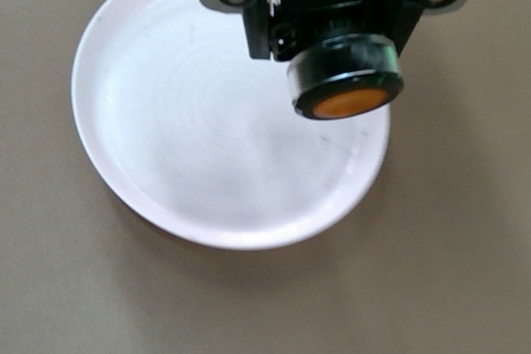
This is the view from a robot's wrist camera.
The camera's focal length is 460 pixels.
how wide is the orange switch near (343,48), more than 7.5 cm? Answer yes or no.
no
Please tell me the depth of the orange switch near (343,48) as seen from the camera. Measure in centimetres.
12.8 cm
